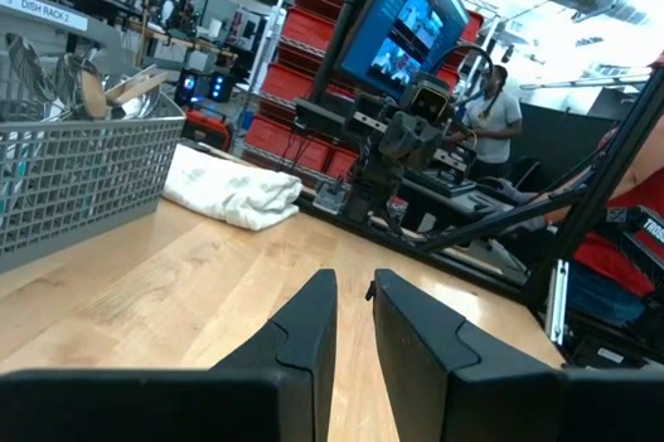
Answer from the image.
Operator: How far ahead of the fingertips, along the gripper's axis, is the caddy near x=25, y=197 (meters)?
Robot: approximately 0.212 meters
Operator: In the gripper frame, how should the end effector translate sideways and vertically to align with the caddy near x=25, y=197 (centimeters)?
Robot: left: 24.3 centimeters, then down: 3.8 centimeters
